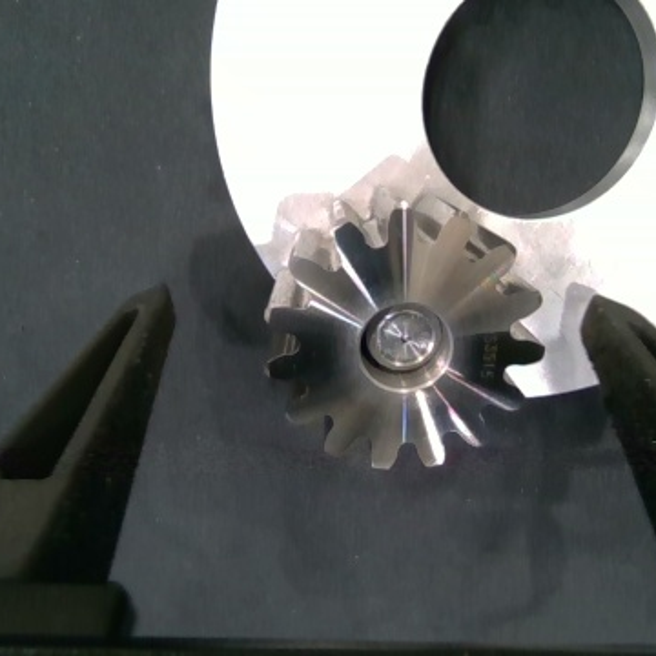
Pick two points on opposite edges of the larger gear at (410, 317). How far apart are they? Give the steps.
Real span ≈ 5.1 cm
Edges: (333, 452), (468, 218)
Span in pixels = √((468 − 333)² + (452 − 218)²) = 270 px
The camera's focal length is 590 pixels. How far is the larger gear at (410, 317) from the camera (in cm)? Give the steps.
Distance = focal length × real span ÷ span in pixels = 590 × 5.1 ÷ 270 = 11.1 cm
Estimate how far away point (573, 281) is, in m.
0.14
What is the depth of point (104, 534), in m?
0.09
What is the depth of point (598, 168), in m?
0.14
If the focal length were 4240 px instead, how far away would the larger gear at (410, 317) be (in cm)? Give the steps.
Distance = focal length × real span ÷ span in pixels = 4240 × 5.1 ÷ 270 = 80.1 cm
